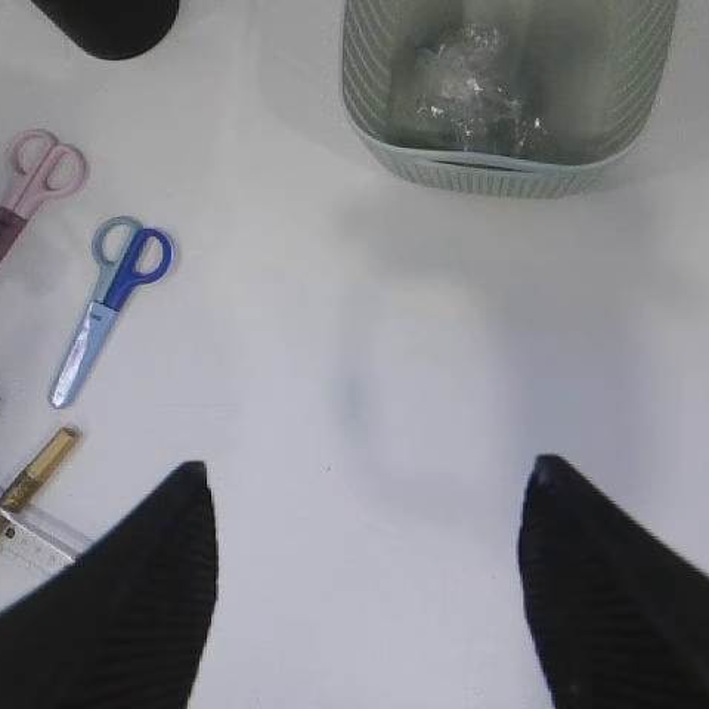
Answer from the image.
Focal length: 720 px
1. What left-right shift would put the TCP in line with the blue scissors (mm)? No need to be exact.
142 left
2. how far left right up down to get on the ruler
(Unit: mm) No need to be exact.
188 left, 224 down
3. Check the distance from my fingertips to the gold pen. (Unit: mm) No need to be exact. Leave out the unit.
367
